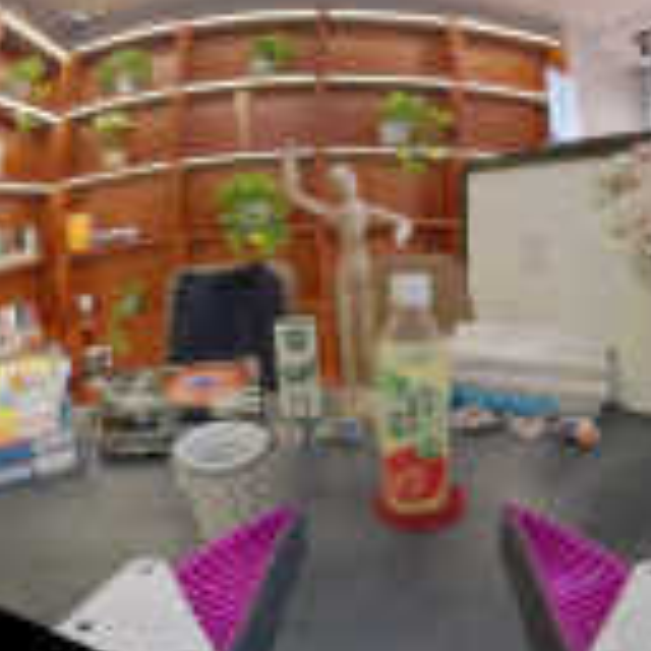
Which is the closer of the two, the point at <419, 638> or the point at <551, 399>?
point at <419, 638>
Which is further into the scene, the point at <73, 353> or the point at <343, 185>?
point at <73, 353>
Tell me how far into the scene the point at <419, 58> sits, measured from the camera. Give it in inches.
91.1
